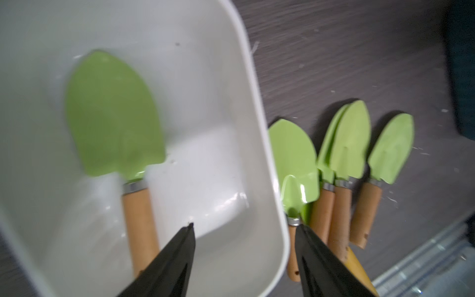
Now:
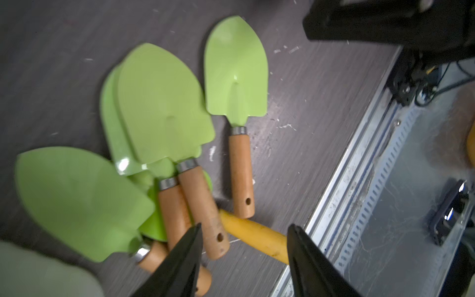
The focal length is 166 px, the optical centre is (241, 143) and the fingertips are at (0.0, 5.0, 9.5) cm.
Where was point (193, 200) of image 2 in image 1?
[340, 209]
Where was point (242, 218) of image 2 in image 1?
[351, 245]
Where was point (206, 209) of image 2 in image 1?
[347, 221]
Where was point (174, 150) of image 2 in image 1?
[339, 169]
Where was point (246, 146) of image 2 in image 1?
[378, 196]
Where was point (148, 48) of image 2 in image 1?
[361, 103]
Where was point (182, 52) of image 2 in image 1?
[371, 115]
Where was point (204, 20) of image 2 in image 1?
[391, 105]
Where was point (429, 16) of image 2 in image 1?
out of view
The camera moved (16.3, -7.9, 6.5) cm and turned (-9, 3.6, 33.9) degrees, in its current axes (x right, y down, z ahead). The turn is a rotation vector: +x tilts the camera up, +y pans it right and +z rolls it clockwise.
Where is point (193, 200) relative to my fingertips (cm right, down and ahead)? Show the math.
In image 1: (340, 209)
Lens distortion: small
Without the rotation = (340, 209) rotated by (9, -3.6, -33.9) degrees = (336, 121)
Disparity in x = 336 - 193 = 143 px
Pixels from centre = 336 - 241 = 95 px
Depth = (focal length * move right - pixels from centre * move ahead) / disparity = (166 * 16.3 - 95 * 6.5) / 143 = (2705.8 - 617.5) / 143 = 2088.3 / 143 = 14.6 cm
Right of the camera: about -4.2 cm
Down from the camera: about 4.8 cm
From the fingertips = (right, down, depth) - fingertips = (-4.2, 4.8, 14.6) - (0.0, 5.0, 9.5) = (-4.2, -0.2, 5.1) cm
Between the fingers? no
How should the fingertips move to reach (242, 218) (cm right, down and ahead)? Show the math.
In image 1: (351, 245)
Lens distortion: small
Without the rotation = (351, 245) rotated by (9, -3.6, -33.9) degrees = (360, 143)
Disparity in x = 360 - 242 = 118 px
Pixels from centre = 360 - 241 = 119 px
Depth = (focal length * move right - pixels from centre * move ahead) / disparity = (166 * 16.3 - 119 * 6.5) / 118 = (2705.8 - 773.5) / 118 = 1932.3 / 118 = 16.4 cm
Right of the camera: about 0.1 cm
Down from the camera: about 7.0 cm
From the fingertips = (right, down, depth) - fingertips = (0.1, 7.0, 16.4) - (0.0, 5.0, 9.5) = (0.1, 2.0, 6.9) cm
Between the fingers? no
